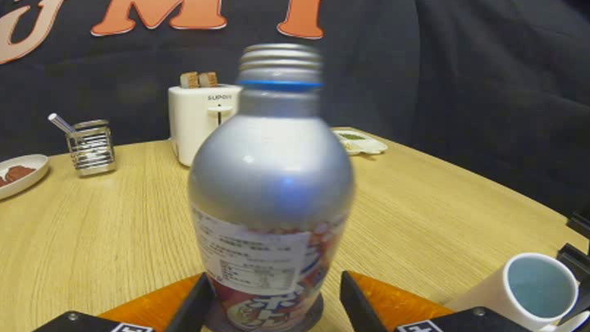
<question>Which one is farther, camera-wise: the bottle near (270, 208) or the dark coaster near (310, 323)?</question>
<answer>dark coaster</answer>
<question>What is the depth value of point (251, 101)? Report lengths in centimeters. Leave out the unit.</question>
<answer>9.2</answer>
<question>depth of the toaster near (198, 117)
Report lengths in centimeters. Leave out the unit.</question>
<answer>36.7</answer>
